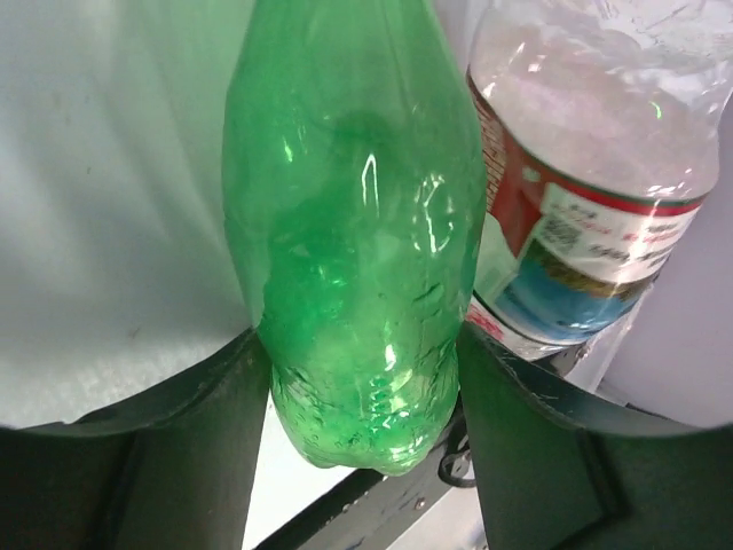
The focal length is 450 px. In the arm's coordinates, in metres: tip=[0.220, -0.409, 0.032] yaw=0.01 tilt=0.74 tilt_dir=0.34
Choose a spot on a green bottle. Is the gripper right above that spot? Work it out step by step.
Green bottle: at (355, 177)
Spot straight below the gripper: (364, 331)
Gap right in the picture ≈ -0.013 m
Gap up in the picture ≈ 0.065 m
Picture right, in the arm's axes = (cos(yaw), sin(yaw)) = (cos(0.01), sin(0.01)) = (1.000, 0.010)
Picture up, in the arm's axes = (-sin(yaw), cos(yaw)) = (-0.010, 1.000)
Move = gap right × picture right + gap up × picture up = -0.013 × (1.000, 0.010) + 0.065 × (-0.010, 1.000) = (-0.014, 0.065) m
Goal = tip + move = (0.220, -0.409) + (-0.014, 0.065) = (0.206, -0.344) m
Distance to move = √((-0.014)² + 0.065²) = 0.066 m
Lined up (within 0.02 m)? 0.066 ≥ 0.02, so no
